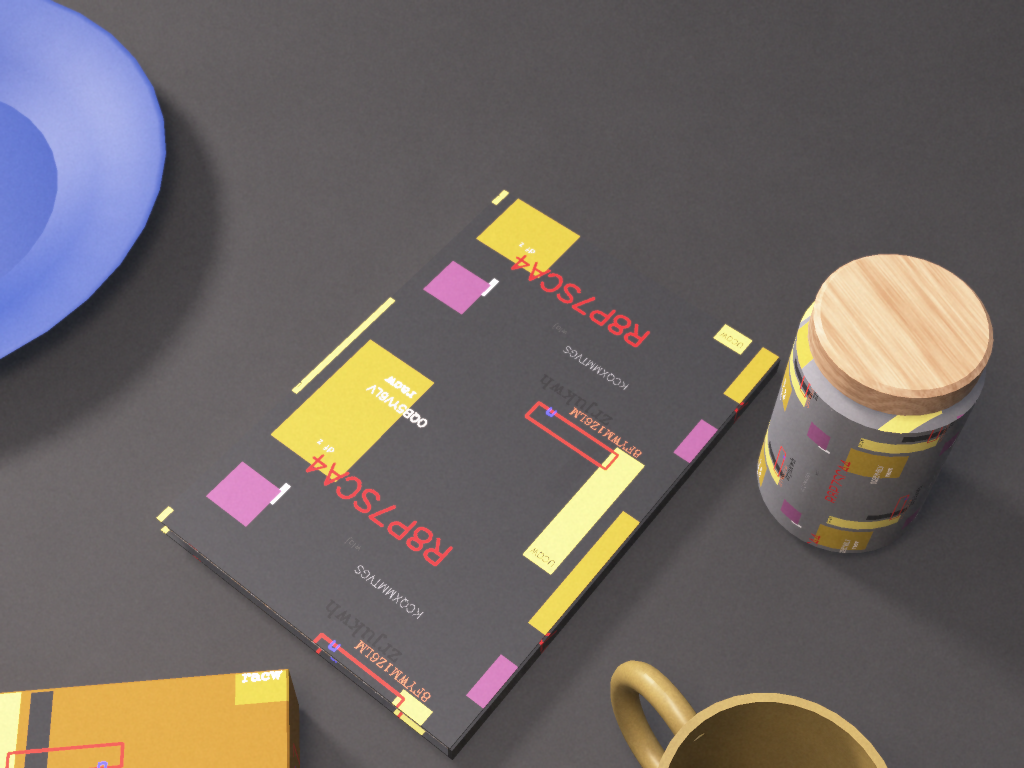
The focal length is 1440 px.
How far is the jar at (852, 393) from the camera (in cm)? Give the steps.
Physical span ≈ 6.6 cm
Edges: (789, 361), (952, 445)
Span in the image = √((952 - 789)² + (445 - 361)²) = 183 px
Depth = focal length × physical span / span in the image = 1440 × 6.6 / 183 = 51.9 cm
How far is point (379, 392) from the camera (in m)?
0.607
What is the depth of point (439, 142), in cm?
70.2
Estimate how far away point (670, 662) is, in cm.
55.3
